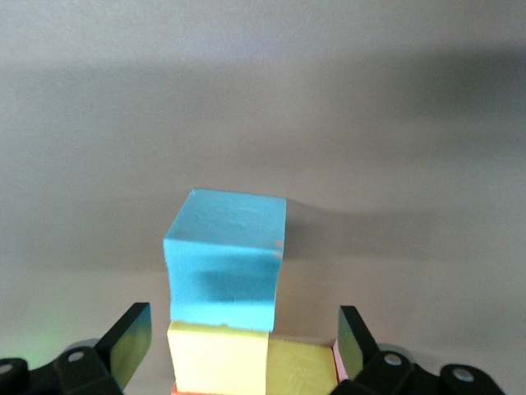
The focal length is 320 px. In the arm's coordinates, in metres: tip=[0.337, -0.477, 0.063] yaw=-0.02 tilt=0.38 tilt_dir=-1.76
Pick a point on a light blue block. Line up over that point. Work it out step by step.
Light blue block: pixel (225, 238)
Spot straight below the gripper: (248, 302)
Error right in the picture ≈ -0.012 m
Error up in the picture ≈ 0.038 m
Picture right, in the arm's axes = (cos(yaw), sin(yaw)) = (cos(-0.02), sin(-0.02)) = (1.000, -0.020)
Picture up, in the arm's axes = (-sin(yaw), cos(yaw)) = (0.020, 1.000)
Move = error right * picture right + error up * picture up = -0.012 * (1.000, -0.020) + 0.038 * (0.020, 1.000) = (-0.011, 0.038) m
New position = tip + move = (0.337, -0.477) + (-0.011, 0.038) = (0.326, -0.439) m
Length of the move = sqrt((-0.011)^2 + 0.038^2) = 0.040 m
Lined up to begin with (within 0.02 m)? 0.040 >= 0.02, so no
